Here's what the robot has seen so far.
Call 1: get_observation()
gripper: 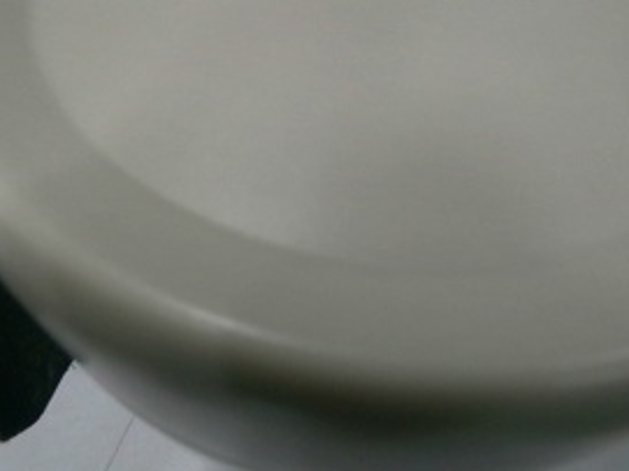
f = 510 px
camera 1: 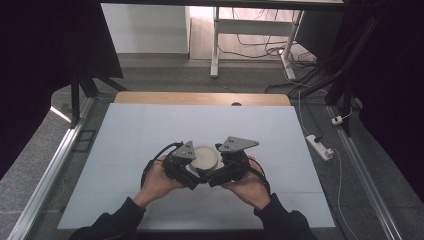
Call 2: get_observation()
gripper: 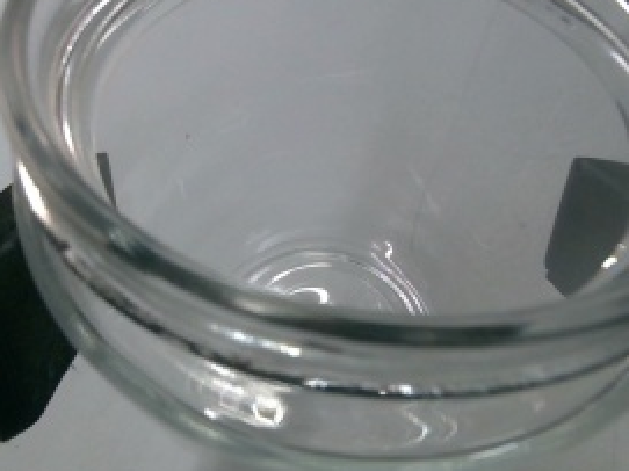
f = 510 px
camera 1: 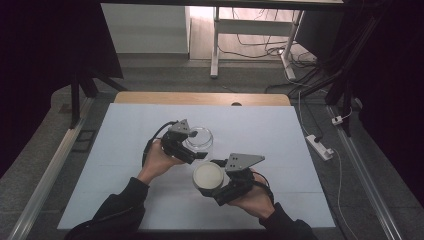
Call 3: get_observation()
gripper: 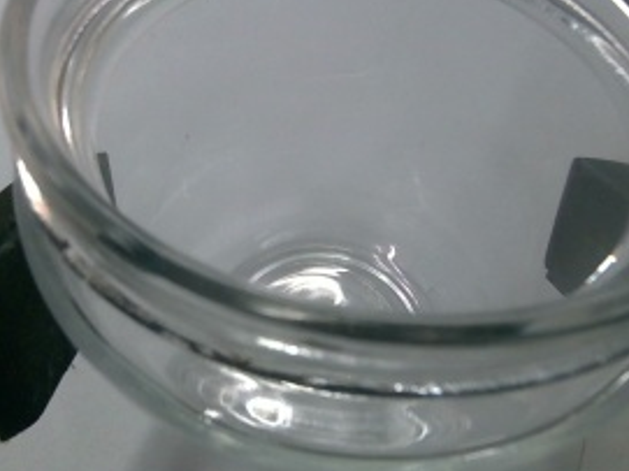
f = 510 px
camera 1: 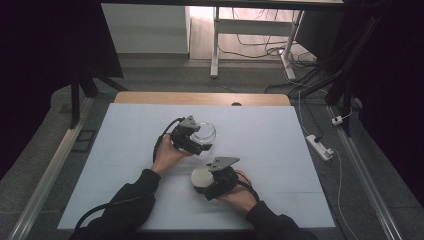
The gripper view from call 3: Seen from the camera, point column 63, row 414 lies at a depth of 135 millimetres.
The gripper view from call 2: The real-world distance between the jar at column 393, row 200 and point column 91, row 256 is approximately 138 millimetres.
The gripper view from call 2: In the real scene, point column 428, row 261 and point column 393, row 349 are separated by 133 millimetres, point to point.
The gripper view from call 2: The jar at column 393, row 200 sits 190 millimetres from the camera.
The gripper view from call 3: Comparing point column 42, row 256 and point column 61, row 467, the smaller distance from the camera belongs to point column 42, row 256.
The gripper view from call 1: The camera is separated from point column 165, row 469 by 166 millimetres.
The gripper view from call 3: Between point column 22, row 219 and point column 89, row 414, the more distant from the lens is point column 89, row 414.
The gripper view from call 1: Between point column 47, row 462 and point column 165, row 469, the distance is 39 millimetres.
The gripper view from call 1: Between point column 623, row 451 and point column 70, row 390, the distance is 194 millimetres.
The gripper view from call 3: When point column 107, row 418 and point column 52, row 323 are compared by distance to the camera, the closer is point column 52, row 323.
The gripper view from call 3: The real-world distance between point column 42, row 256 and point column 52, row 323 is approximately 12 millimetres.
